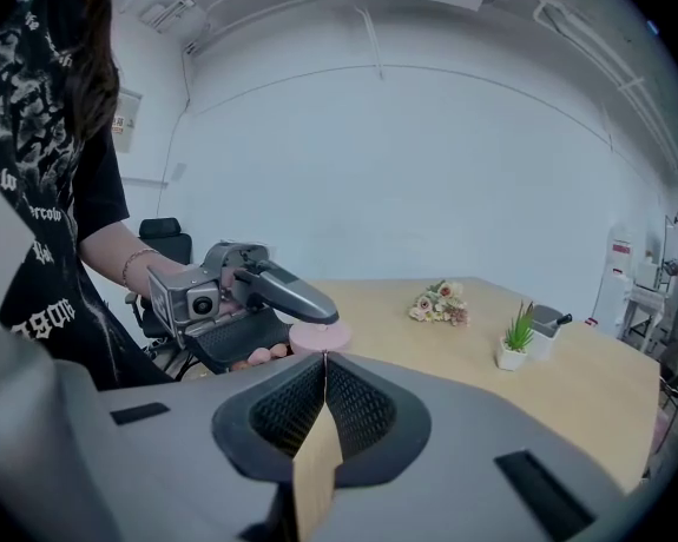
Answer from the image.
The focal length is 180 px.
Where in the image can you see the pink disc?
320,337
